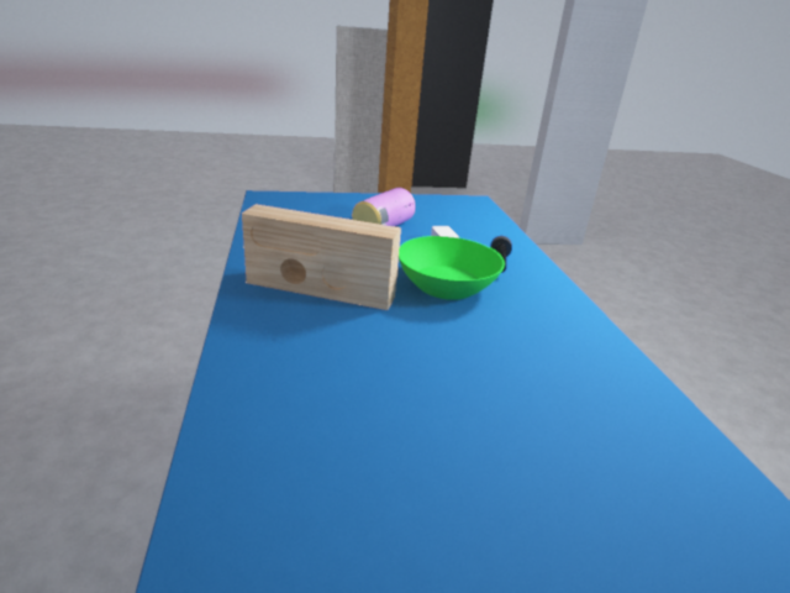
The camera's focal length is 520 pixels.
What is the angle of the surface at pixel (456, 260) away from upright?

Roughly 41 degrees.

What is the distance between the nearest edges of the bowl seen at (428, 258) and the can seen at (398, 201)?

Roughly 0.113 metres.

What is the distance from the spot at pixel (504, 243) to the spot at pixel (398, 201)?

Roughly 0.214 metres.

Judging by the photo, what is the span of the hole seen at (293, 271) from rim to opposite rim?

Roughly 0.040 metres.

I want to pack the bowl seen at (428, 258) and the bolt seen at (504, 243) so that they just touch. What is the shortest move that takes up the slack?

Roughly 0.018 metres.

